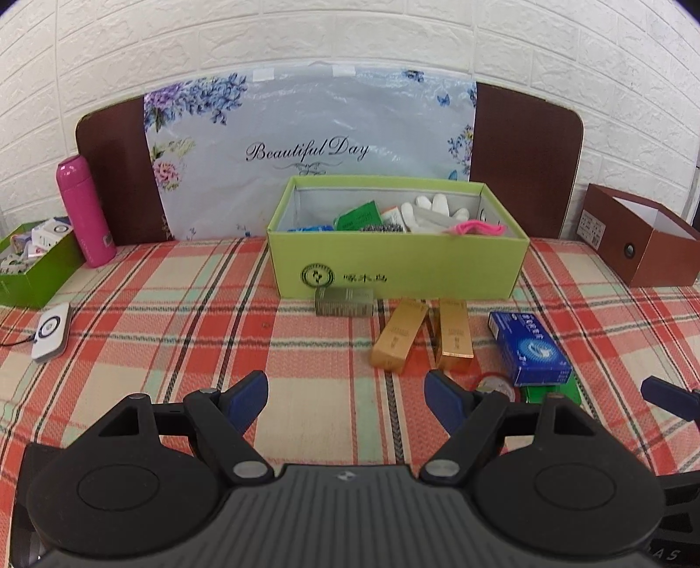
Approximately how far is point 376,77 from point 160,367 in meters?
0.428

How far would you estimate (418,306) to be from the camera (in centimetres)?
32.2

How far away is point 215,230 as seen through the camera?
0.488m

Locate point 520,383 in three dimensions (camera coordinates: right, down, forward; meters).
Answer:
(0.147, 0.074, 0.237)

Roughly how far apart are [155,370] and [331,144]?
0.355m

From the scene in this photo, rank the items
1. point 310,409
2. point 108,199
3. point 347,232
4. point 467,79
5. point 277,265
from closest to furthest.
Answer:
point 310,409 → point 347,232 → point 277,265 → point 467,79 → point 108,199

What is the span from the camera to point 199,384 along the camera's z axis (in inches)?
10.68

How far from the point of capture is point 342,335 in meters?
0.322

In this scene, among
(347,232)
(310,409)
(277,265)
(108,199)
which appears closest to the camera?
(310,409)

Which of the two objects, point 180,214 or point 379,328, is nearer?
point 379,328

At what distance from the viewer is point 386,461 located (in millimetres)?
219

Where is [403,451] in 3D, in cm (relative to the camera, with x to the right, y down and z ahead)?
(4.5, 11.9, 22.6)

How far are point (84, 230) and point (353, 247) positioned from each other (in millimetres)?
449

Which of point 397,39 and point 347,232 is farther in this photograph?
point 397,39

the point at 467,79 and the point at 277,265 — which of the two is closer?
the point at 277,265

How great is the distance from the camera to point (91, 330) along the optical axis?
313 mm

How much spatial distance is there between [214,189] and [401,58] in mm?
333

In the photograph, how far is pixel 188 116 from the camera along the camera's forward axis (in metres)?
0.369

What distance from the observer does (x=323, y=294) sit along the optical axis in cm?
33.6

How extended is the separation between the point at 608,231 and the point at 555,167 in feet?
0.474

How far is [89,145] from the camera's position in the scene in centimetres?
37.5

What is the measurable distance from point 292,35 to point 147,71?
22.8 centimetres

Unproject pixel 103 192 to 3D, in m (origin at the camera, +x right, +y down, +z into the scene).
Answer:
(-0.417, -0.179, 0.427)
